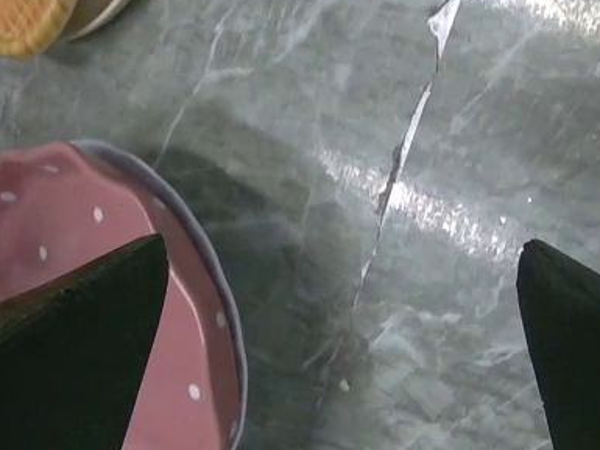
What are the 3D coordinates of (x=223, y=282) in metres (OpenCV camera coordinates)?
(-0.030, 0.023, 0.255)

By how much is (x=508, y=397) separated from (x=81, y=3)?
26.5 centimetres

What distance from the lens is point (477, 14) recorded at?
20.6 cm

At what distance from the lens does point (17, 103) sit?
39.1cm

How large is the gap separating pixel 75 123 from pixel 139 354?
255 mm

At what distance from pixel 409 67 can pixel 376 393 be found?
138mm

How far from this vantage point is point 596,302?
96 millimetres

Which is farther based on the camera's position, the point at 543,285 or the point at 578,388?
the point at 543,285

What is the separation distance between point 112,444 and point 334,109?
0.531 feet

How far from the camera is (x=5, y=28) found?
33.2 centimetres

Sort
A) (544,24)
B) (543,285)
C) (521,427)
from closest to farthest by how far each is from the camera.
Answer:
(543,285) < (544,24) < (521,427)

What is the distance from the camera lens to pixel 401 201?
24.1 centimetres

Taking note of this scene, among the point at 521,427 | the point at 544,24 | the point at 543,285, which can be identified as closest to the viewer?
the point at 543,285

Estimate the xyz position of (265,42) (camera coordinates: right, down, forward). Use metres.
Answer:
(-0.015, -0.080, 0.265)

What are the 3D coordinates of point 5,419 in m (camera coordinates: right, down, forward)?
(-0.040, 0.027, 0.090)

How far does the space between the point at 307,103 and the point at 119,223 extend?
3.82 inches

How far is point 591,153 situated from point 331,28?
0.11m

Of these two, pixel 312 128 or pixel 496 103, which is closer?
pixel 496 103

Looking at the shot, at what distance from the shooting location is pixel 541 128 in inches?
7.91

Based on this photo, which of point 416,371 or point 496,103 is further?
point 416,371

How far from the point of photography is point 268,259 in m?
0.29

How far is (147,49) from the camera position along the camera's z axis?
31.1cm

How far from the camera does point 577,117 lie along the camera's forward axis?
19.3cm
